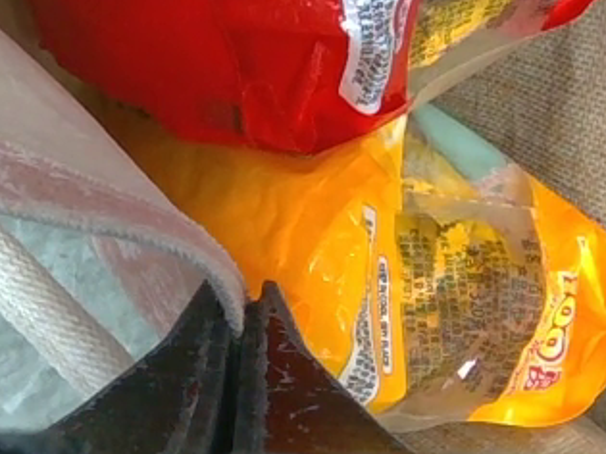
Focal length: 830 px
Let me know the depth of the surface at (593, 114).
About 11.2 inches from the camera.

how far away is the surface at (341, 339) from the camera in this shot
It's 7.8 inches away.

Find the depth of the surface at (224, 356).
I'd estimate 4.2 inches.

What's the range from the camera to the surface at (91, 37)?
It's roughly 7.3 inches from the lens.

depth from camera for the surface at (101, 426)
It's about 3.2 inches away.

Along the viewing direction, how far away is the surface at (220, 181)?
It's about 7.8 inches away.

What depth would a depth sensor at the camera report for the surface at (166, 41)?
6.9 inches, roughly.

